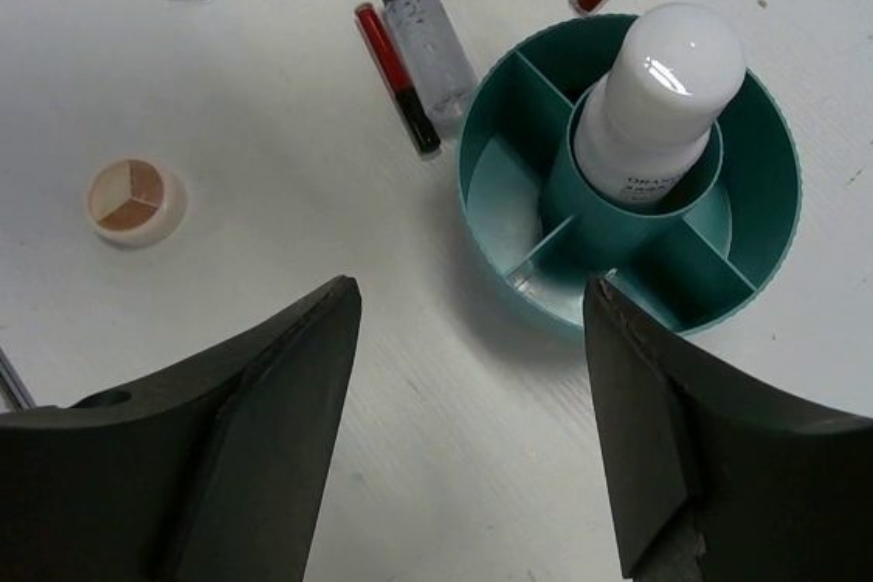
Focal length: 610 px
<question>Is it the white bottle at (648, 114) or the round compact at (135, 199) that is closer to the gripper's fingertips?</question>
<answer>white bottle</answer>
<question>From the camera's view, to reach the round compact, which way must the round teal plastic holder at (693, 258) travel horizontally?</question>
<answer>left</answer>
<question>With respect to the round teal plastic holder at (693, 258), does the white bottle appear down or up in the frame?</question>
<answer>up</answer>
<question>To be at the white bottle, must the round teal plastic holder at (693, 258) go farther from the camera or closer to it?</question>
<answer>closer</answer>
